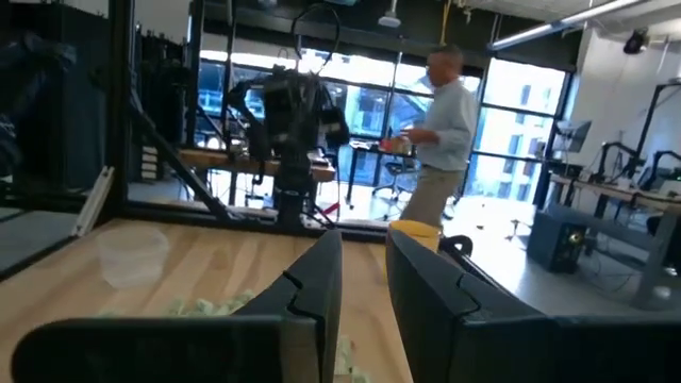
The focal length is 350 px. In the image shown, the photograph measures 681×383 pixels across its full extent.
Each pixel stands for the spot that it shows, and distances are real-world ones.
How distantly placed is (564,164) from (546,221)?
72.4 cm

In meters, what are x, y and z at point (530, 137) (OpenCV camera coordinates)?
(2.617, -0.700, 4.693)

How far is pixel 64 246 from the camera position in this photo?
1.832 ft

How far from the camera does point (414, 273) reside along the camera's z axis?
0.08 m

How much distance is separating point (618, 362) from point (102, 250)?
1.848 feet

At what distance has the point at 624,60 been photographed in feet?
13.06

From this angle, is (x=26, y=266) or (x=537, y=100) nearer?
(x=26, y=266)

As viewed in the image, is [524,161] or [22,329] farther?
[524,161]

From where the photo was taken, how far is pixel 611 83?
4.06 m

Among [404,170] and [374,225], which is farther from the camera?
[404,170]

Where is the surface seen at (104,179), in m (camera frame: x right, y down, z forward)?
(-0.459, -0.019, 0.676)

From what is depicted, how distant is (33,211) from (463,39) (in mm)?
4821

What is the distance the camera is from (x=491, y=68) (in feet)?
14.93

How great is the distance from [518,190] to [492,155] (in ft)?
2.06

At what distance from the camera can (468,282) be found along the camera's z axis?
0.239ft

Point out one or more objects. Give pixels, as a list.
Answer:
- person [442, 134]

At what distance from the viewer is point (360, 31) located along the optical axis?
4.32 meters

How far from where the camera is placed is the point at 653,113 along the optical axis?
3.67 meters
